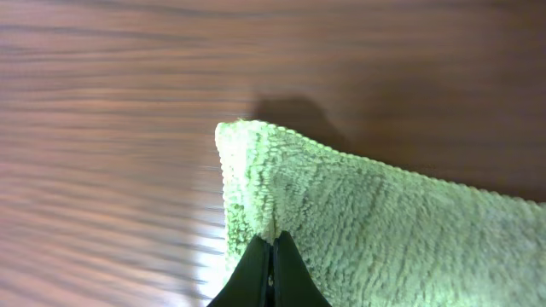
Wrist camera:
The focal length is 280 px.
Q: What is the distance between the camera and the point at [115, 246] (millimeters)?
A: Measured from the camera, the point at [115, 246] is 129 millimeters away.
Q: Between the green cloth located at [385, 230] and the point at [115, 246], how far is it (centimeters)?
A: The real-world distance between the point at [115, 246] and the green cloth located at [385, 230] is approximately 11.9 centimeters.
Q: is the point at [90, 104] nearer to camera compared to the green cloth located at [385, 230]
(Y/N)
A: N
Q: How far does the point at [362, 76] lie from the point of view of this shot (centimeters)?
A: The point at [362, 76] sits 9.6 centimeters from the camera.
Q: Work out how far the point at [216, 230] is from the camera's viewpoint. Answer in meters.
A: The point at [216, 230] lies at roughly 0.113 meters from the camera.
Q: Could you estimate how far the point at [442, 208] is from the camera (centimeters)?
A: The estimated depth of the point at [442, 208] from the camera is 9.2 centimeters.
